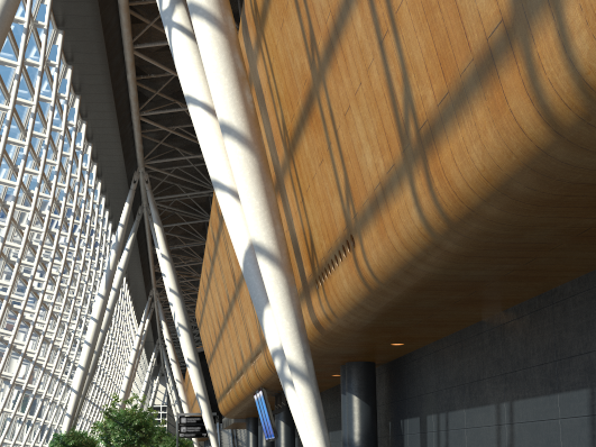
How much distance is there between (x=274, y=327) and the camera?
1550 cm

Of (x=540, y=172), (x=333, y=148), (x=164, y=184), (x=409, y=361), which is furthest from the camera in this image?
(x=164, y=184)

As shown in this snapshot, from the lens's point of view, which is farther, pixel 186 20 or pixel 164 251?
pixel 164 251

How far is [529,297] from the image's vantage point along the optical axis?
1056cm

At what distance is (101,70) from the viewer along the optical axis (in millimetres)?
32922

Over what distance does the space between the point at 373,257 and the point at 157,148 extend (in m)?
41.2

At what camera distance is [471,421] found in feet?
41.5

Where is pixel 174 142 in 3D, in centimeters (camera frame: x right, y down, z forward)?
(-618, -406, 4967)

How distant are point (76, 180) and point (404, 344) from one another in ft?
91.4

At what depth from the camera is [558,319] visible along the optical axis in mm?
9886

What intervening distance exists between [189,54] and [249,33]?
3776 millimetres

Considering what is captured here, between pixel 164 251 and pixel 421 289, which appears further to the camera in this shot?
pixel 164 251

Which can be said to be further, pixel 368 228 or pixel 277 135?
pixel 277 135

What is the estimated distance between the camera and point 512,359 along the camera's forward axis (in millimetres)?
11191

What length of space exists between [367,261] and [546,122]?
477 centimetres

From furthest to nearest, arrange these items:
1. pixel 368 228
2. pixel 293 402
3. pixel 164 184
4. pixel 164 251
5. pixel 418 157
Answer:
pixel 164 184
pixel 164 251
pixel 293 402
pixel 368 228
pixel 418 157

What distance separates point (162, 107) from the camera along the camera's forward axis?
146 ft

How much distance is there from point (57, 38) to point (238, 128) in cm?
1763

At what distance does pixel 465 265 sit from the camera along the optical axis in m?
8.79

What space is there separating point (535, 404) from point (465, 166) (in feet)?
14.5

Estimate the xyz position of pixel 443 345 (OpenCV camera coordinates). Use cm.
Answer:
(207, 173, 1402)

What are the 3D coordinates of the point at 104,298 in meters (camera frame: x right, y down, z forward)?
(-8.84, 3.43, 45.07)

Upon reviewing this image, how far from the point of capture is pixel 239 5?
111ft
